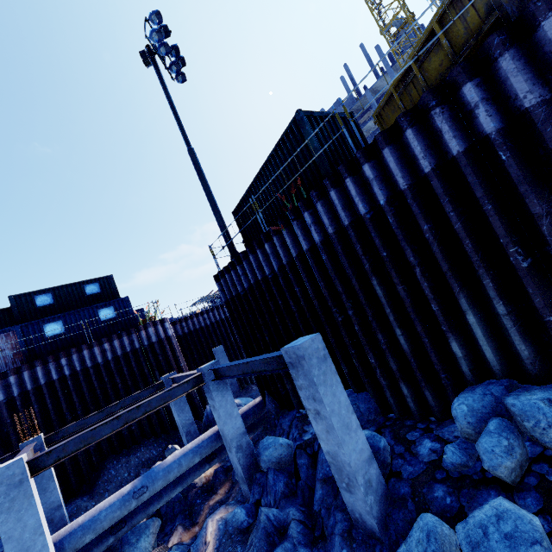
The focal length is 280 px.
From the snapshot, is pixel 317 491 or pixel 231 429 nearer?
pixel 317 491

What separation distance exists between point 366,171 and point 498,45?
2545mm

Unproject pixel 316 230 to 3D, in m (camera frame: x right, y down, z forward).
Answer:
(1.06, -1.20, 7.32)

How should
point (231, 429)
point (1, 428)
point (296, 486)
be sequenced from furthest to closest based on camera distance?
point (1, 428)
point (231, 429)
point (296, 486)

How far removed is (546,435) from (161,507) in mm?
12767

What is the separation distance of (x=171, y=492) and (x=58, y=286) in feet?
55.5

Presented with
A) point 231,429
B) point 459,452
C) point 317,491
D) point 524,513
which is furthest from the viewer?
point 231,429

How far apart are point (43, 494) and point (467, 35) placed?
17.1 meters

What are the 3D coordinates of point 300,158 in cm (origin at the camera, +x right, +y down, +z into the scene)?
(76, -363, 852)

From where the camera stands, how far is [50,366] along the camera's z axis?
1413cm

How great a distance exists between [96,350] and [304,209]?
48.4ft

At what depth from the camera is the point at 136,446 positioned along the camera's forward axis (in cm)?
1501

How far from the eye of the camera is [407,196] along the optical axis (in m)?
5.43

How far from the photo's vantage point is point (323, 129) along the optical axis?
8359 millimetres

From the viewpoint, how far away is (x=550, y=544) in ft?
10.0

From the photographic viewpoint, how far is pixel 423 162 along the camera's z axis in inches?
200

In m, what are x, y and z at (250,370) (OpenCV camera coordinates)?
(-0.67, 2.47, 7.23)

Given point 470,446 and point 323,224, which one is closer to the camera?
point 470,446

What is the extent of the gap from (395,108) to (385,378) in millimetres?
7032

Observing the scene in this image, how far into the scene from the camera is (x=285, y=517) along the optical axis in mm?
6504

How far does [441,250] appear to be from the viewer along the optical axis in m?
5.24

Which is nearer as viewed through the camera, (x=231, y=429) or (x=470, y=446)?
(x=470, y=446)

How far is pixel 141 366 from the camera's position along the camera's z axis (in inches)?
650
